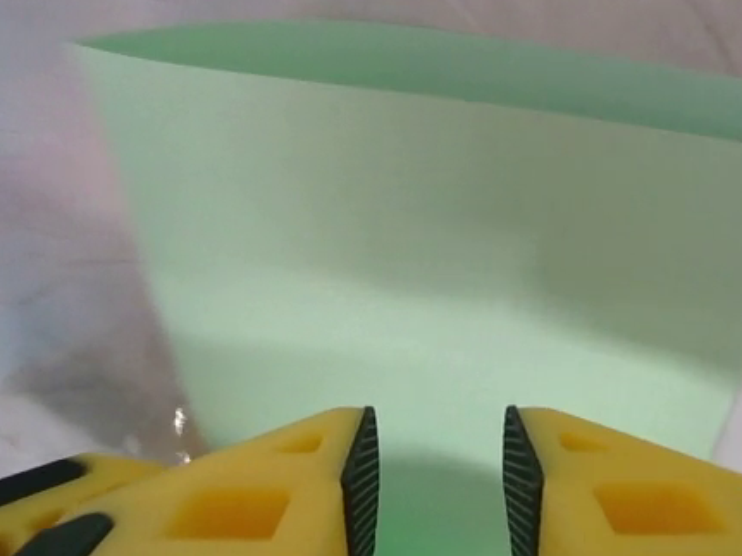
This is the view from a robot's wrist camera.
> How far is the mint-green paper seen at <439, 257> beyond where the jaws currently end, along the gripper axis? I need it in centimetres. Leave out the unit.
2.9
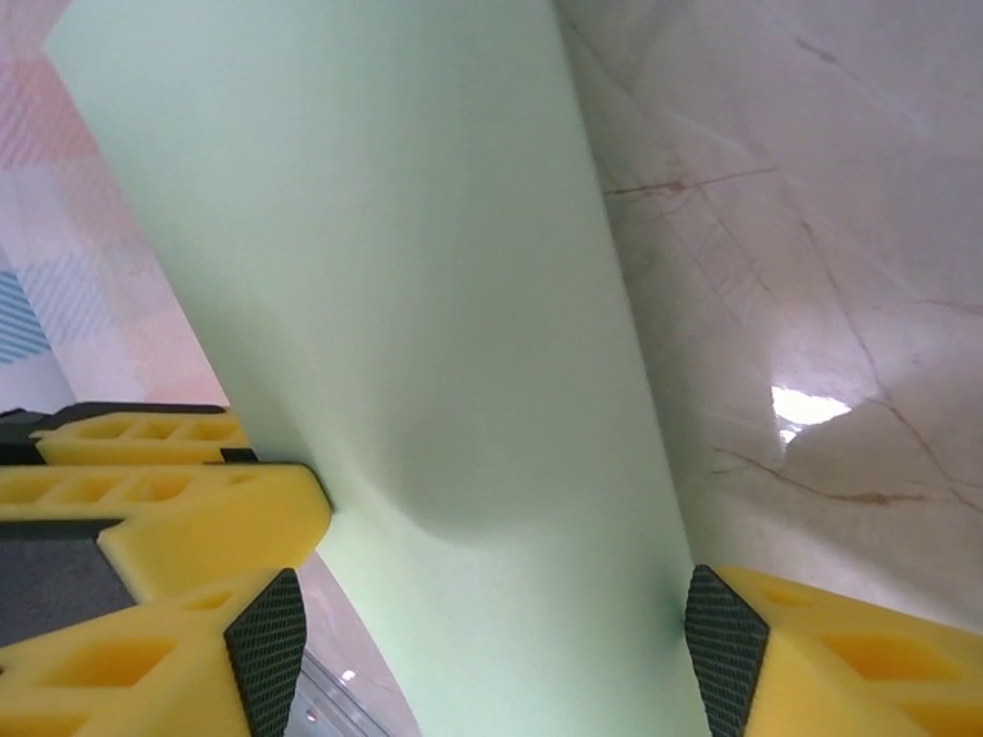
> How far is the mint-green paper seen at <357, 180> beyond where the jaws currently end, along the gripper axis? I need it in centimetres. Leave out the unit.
2.3
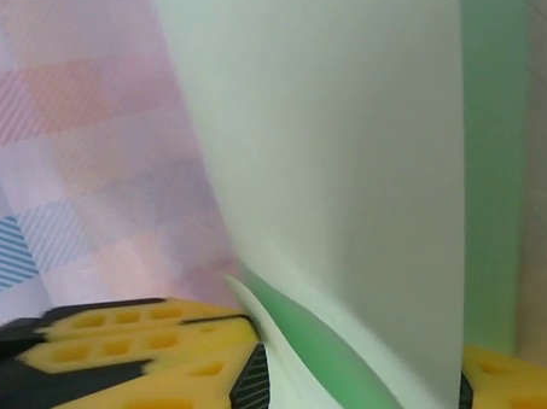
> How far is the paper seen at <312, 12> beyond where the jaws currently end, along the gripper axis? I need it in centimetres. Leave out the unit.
3.6
